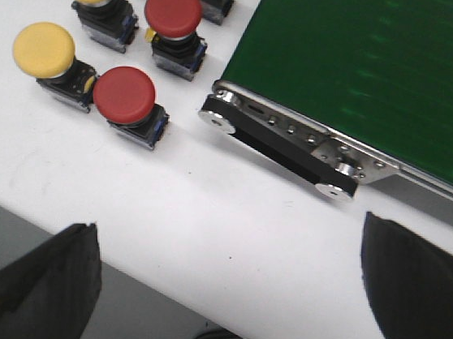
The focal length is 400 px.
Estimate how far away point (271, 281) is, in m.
0.30
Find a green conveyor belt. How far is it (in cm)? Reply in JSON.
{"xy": [381, 59], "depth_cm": 26.7}
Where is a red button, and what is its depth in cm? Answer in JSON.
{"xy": [173, 7], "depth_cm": 26.3}
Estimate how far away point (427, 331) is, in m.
0.08
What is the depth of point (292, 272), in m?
0.30
